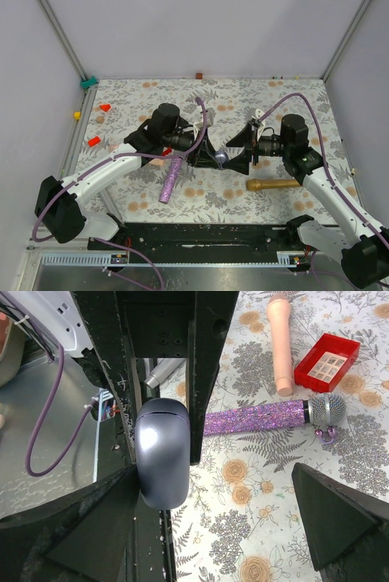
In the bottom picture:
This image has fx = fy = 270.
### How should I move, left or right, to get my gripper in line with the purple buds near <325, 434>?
right

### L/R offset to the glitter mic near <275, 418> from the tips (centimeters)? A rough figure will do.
right 9 cm

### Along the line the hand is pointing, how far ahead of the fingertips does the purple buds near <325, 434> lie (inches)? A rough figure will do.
7 in

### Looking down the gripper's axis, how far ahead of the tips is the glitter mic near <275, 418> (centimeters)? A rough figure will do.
20 cm

